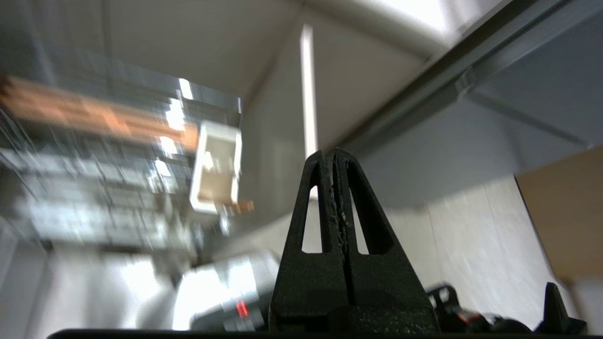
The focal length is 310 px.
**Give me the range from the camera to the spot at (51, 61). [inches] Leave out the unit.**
22.8

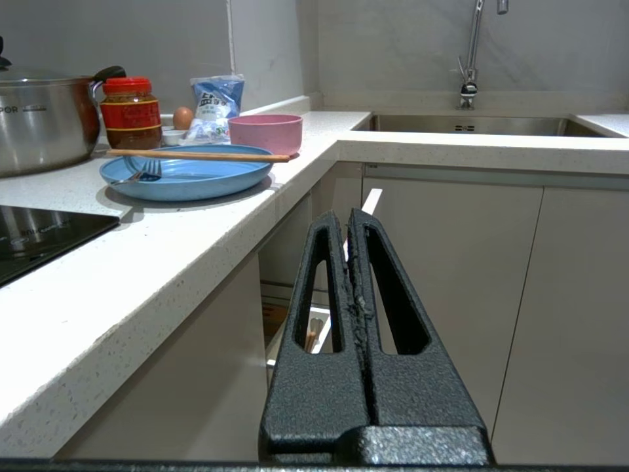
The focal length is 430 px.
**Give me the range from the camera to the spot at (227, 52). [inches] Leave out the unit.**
28.8

